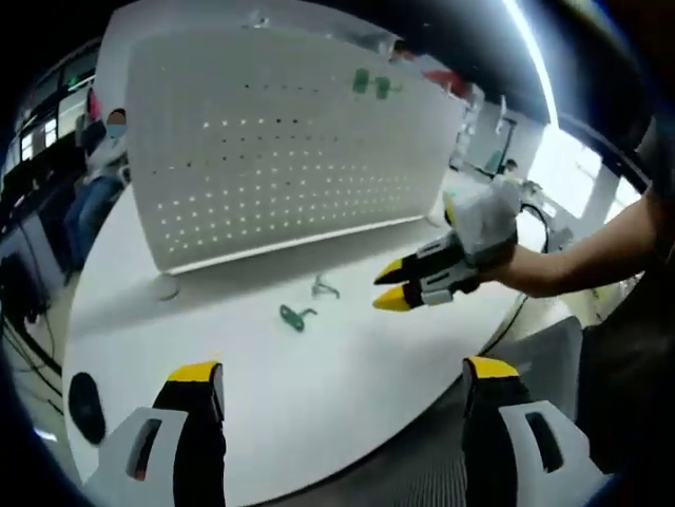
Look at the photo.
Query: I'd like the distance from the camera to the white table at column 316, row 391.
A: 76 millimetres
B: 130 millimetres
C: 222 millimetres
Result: C: 222 millimetres
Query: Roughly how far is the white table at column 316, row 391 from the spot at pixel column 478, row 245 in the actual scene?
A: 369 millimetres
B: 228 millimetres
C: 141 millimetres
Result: B: 228 millimetres
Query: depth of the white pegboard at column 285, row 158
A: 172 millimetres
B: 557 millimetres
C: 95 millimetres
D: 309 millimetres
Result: D: 309 millimetres
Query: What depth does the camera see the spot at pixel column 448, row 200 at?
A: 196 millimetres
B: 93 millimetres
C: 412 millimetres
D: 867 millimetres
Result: A: 196 millimetres
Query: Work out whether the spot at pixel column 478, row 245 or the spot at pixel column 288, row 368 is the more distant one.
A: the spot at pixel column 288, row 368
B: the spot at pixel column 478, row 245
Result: A: the spot at pixel column 288, row 368
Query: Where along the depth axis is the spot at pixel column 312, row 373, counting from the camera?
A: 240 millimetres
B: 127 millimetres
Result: A: 240 millimetres
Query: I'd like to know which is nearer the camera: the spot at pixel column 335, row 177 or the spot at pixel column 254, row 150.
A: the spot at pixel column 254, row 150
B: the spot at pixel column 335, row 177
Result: A: the spot at pixel column 254, row 150
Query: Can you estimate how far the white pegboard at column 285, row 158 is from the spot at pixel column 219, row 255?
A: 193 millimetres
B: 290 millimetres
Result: A: 193 millimetres
